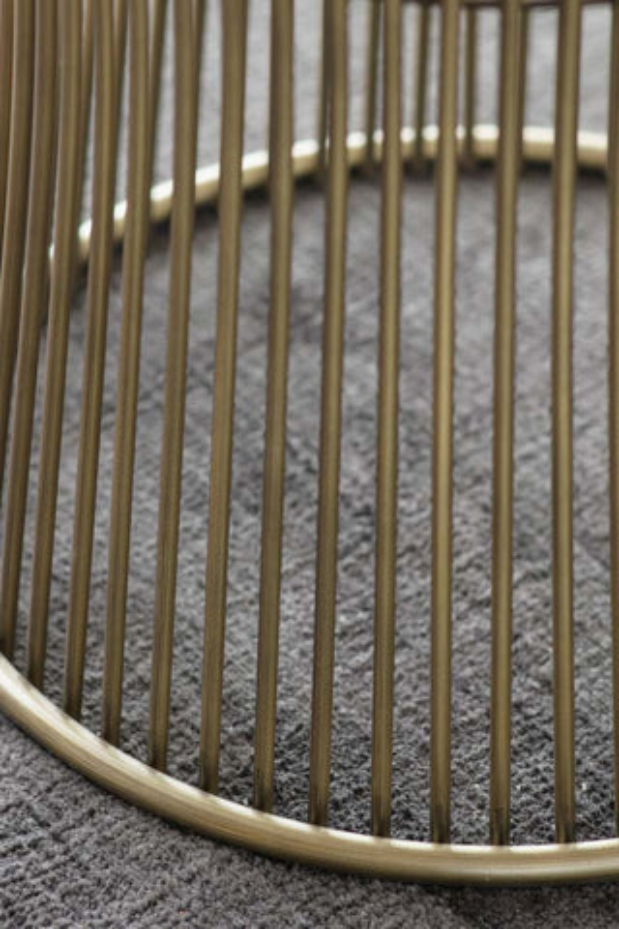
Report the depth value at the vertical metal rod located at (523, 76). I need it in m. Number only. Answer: 1.75
